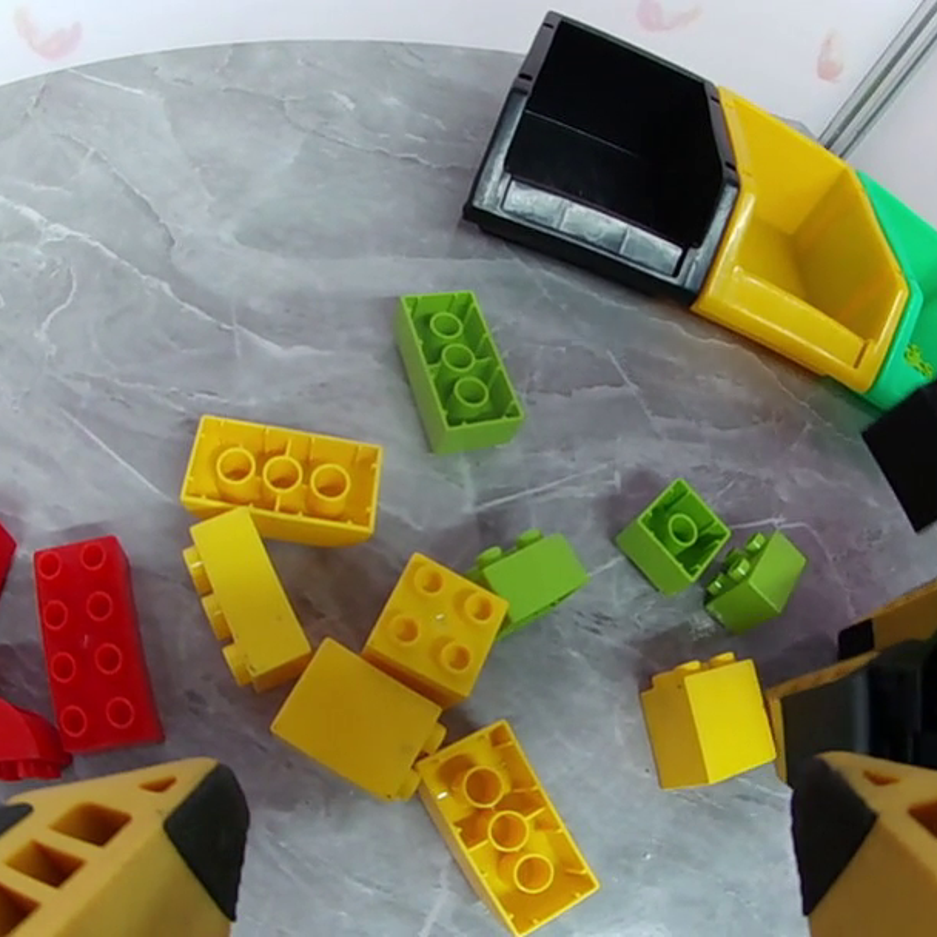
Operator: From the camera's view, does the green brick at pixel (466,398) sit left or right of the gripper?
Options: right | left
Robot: left
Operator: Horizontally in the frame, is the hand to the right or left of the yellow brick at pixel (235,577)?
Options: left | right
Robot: right
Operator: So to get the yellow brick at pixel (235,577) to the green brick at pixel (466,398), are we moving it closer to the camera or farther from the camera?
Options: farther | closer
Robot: farther
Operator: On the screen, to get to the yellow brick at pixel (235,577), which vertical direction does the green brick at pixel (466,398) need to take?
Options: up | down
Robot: down
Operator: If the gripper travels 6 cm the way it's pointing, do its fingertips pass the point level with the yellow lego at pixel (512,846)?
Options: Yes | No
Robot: Yes
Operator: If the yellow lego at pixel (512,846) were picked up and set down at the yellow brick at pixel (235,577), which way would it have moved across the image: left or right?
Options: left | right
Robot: left
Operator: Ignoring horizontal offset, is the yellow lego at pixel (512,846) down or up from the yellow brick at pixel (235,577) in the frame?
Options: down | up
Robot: down
